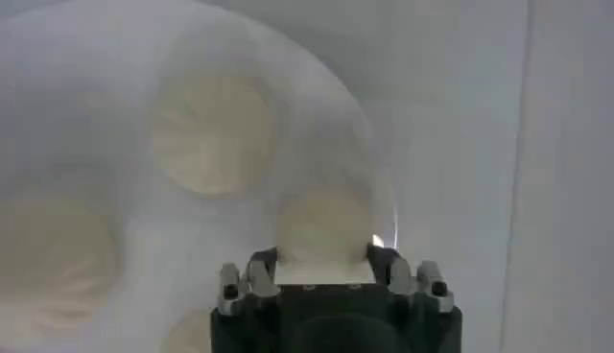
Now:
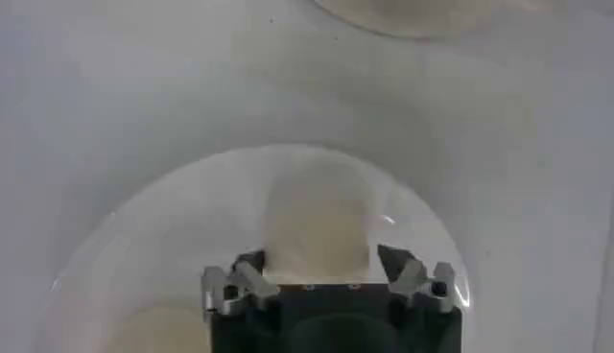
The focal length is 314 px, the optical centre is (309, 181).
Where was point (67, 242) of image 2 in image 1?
out of view
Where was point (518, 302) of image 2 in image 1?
[441, 187]
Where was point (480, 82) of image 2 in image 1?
out of view
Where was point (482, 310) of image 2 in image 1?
[405, 195]
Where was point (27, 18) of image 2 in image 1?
out of view
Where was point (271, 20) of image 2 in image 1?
out of view
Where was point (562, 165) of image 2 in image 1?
[475, 48]
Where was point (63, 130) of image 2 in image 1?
out of view
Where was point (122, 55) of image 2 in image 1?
out of view
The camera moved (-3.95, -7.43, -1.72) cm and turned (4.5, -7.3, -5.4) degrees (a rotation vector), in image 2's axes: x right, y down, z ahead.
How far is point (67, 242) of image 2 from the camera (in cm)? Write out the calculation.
Same point in image 1: out of view, so can't triangulate
Depth ~ 20.4 cm
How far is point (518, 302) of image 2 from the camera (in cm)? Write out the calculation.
Same point in image 1: (441, 187)
Lens distortion: small
Corrected for the turn = (441, 187) rotated by (-4.5, 7.3, 5.4) degrees = (490, 228)
Disparity in y = 228 - 302 = -74 px
Pixels from centre = 228 - 181 = 47 px
Depth = (focal length * move down - pixels from centre * move ahead) / disparity = (314 * (-7.43) - 47 * (-1.72)) / (-74) = (-2333.02 - (-80.84)) / (-74) = -2252.18 / (-74) = 30.4 cm
